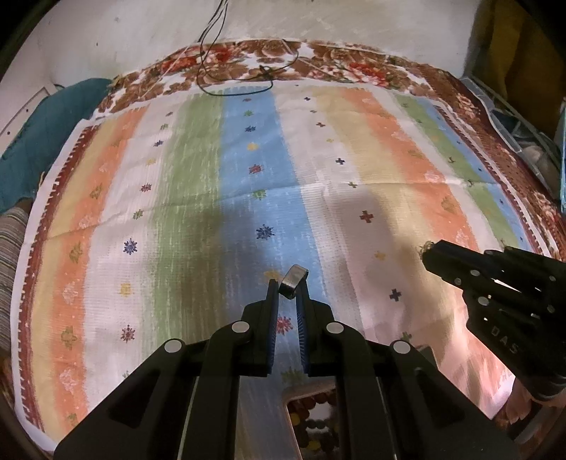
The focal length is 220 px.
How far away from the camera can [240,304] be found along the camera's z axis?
0.223 m

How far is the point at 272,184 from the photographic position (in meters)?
0.310

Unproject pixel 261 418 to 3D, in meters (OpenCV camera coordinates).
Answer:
(-0.025, 0.184, 0.158)

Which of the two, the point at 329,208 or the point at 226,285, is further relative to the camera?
the point at 329,208

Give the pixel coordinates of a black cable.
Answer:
(240,85)

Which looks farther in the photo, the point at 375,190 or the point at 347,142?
the point at 347,142

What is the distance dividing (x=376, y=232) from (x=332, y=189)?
3.50 inches

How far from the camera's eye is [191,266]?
241 mm

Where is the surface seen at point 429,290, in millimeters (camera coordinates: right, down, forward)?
(190, 75, 238)

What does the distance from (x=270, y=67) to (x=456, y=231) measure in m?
0.678

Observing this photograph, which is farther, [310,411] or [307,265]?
[307,265]

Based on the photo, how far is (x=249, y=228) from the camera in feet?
0.899

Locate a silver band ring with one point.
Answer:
(293, 277)

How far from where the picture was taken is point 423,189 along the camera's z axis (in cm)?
33.0

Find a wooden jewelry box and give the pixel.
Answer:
(311, 421)

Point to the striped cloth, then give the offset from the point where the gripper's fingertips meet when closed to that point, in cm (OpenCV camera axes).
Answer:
(198,184), offset (-13.4, -11.0, 17.4)

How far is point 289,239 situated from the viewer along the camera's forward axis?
269 mm

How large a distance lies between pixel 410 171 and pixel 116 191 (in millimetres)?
536

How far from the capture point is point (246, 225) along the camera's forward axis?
0.904ft

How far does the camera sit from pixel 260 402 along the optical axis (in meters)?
0.169

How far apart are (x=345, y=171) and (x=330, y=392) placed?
310mm
